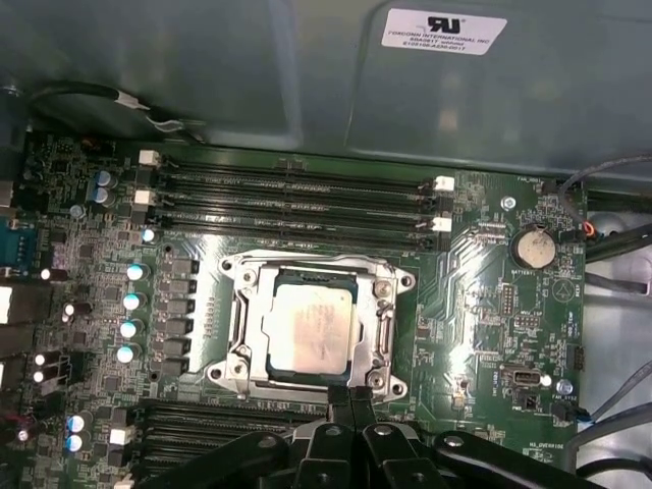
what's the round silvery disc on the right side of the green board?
it's a coin cell battery.
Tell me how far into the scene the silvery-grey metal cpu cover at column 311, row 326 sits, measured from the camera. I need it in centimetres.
20.2 centimeters
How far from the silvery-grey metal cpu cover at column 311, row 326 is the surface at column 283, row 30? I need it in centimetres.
13.4 centimeters
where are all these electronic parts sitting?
inside an open computer case
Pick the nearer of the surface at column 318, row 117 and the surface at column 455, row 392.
The surface at column 318, row 117
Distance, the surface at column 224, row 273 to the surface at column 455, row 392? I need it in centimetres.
13.5 centimeters
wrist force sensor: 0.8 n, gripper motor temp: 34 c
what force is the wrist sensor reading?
0.8 n
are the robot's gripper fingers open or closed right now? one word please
closed
